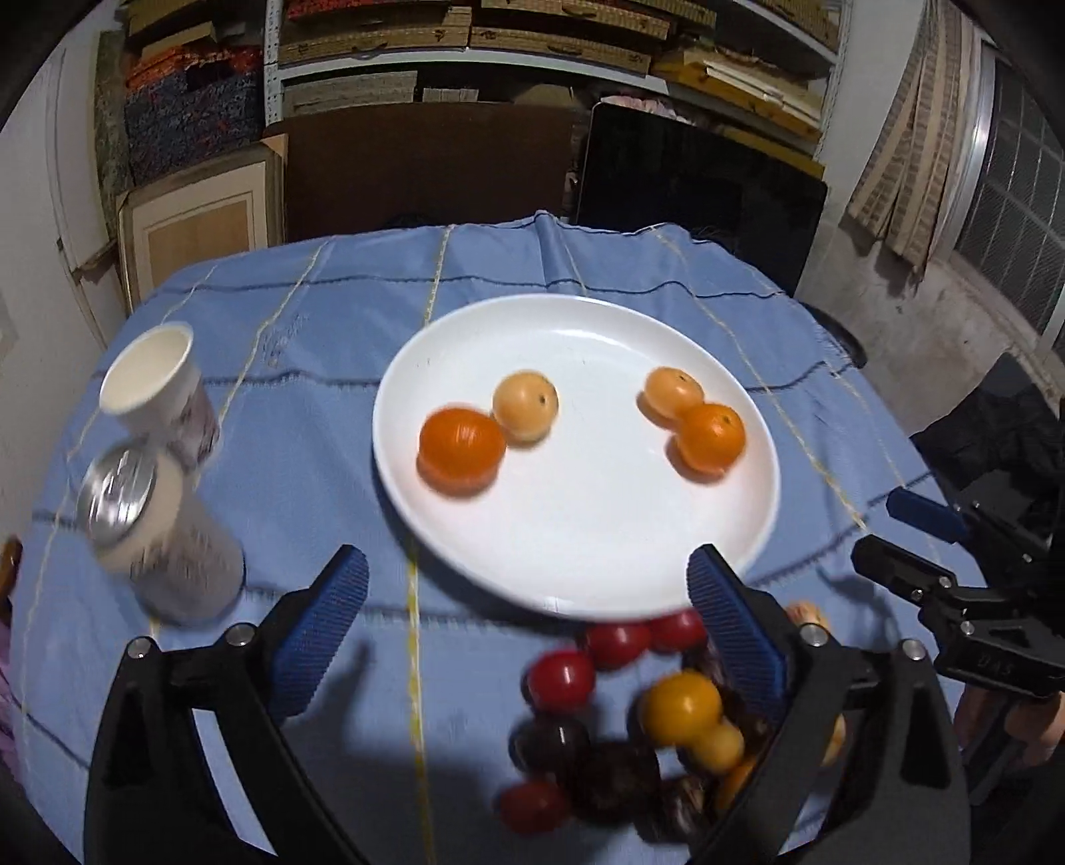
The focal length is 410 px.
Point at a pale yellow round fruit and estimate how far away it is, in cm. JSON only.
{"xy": [523, 400], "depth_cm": 23.3}
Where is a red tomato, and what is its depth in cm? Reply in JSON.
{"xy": [560, 683], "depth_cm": 14.7}
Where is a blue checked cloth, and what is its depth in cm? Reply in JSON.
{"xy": [301, 329], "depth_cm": 31.8}
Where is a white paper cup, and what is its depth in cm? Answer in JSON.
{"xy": [183, 422], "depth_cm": 17.7}
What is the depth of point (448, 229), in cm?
46.3
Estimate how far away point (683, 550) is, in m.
0.21
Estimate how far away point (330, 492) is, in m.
0.22
